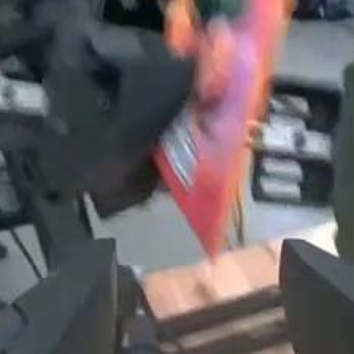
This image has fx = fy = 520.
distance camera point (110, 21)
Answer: ~22.7 cm
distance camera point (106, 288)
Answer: ~8.6 cm
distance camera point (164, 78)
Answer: ~14.9 cm
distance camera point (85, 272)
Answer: ~8.5 cm
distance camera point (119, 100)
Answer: ~16.9 cm
